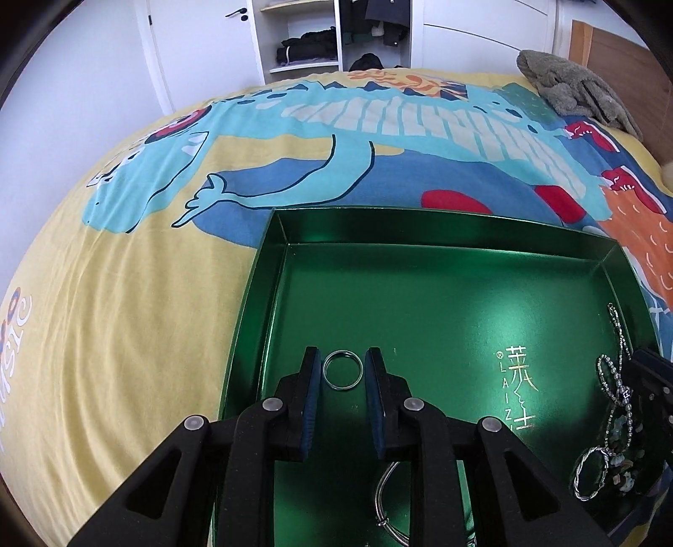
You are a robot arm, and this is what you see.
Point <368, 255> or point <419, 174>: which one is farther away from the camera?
point <419, 174>
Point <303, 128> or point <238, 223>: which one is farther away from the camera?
point <303, 128>
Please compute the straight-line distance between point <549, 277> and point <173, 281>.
approximately 282 millimeters
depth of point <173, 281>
approximately 164 millimeters
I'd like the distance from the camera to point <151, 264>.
approximately 175 millimeters
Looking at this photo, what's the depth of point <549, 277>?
approximately 150 millimeters
